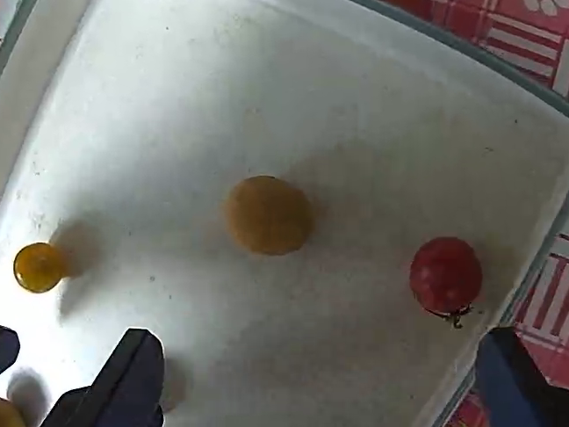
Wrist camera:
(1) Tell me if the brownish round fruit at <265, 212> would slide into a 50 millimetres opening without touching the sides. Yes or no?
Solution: yes
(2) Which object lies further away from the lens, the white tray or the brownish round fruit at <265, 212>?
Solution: the white tray
